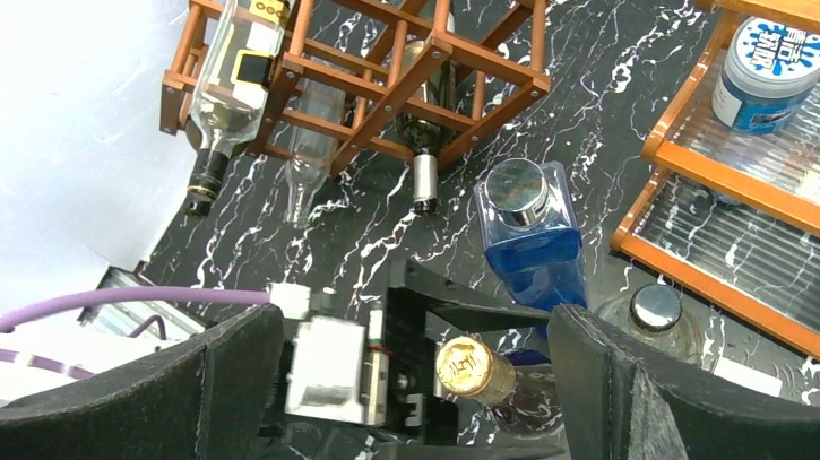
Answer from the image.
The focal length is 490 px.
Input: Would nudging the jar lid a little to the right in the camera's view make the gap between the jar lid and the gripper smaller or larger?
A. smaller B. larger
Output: B. larger
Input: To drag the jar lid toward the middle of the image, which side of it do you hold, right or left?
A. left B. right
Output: A. left
